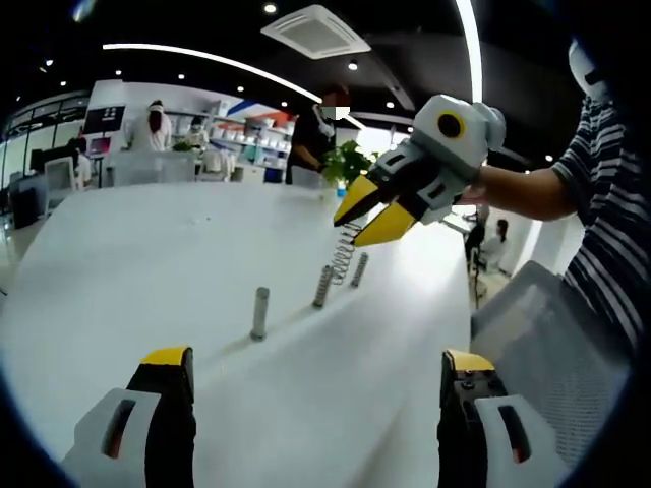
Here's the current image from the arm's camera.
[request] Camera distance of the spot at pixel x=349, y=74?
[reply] 119.4 inches
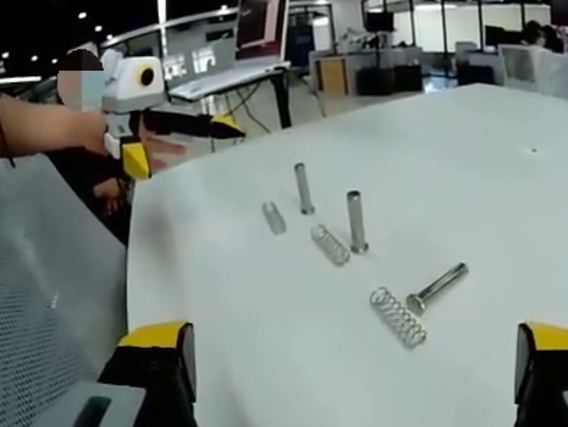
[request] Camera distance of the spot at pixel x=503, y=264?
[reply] 7.9 inches
